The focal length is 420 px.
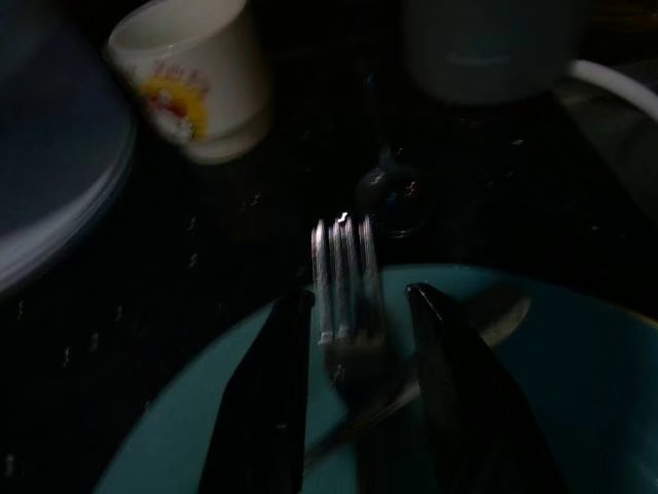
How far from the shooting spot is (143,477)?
5.72 inches

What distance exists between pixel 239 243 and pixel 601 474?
18.1 centimetres

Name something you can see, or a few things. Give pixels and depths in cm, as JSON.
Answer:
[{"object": "fork", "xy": [348, 300], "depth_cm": 15.1}]

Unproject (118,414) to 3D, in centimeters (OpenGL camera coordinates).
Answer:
(-9.4, -7.5, -18.4)

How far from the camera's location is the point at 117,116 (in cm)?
28.6

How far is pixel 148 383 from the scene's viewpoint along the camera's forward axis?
19.0 centimetres

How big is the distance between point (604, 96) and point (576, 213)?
123 mm

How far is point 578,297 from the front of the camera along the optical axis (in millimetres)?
142

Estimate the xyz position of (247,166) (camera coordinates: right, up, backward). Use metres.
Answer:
(-0.054, 0.050, -0.270)

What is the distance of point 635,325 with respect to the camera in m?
0.135

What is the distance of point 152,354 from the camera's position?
0.199 meters

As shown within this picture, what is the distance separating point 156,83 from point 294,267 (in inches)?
5.01

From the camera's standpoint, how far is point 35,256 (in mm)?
247

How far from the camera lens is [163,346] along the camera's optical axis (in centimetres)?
20.0

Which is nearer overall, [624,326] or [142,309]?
[624,326]

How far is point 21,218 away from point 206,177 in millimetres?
106

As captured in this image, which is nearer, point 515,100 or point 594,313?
point 594,313
